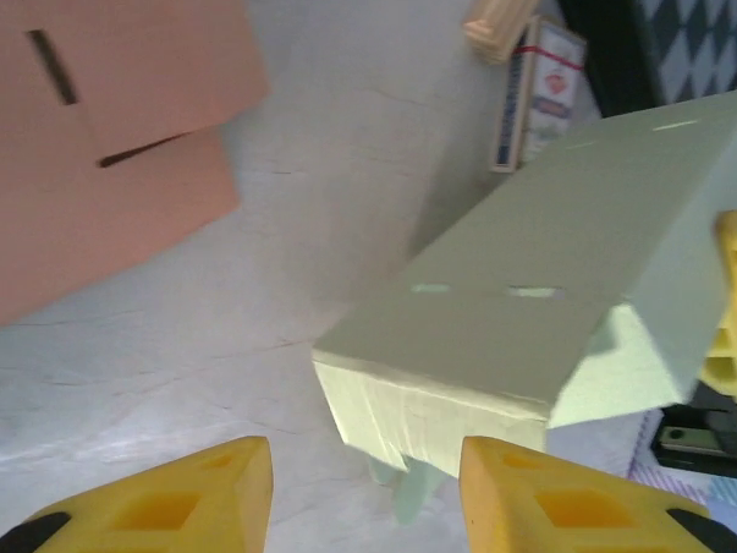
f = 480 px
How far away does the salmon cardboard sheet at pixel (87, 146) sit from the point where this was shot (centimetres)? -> It's 14.6 cm away.
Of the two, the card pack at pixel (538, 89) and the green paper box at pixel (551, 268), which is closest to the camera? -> The green paper box sits closer.
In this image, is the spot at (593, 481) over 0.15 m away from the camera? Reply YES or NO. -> NO
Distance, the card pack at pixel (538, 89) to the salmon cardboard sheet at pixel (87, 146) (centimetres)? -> Roughly 24.4 cm in a straight line.
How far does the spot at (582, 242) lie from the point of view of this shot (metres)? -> 0.164 m, roughly.
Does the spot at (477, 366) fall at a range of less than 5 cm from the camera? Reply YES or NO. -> NO
